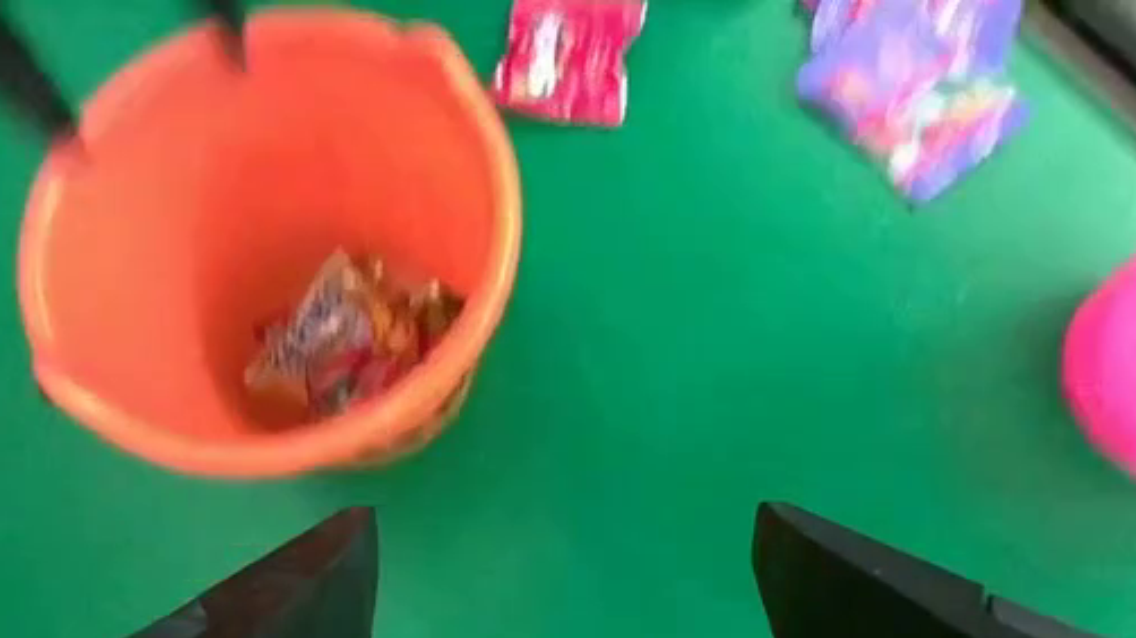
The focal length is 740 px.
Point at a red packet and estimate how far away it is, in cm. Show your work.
Pixel: (564, 64)
Edges: (509, 42), (624, 66)
Apparent size = √((624 − 509)² + (66 − 42)²) = 117 px
True size ≈ 6.6 cm
Distance = focal length × true size / apparent size = 740 × 6.6 / 117 = 41.7 cm
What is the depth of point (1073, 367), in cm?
33.6
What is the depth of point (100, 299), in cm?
26.6
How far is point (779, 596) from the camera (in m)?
0.099
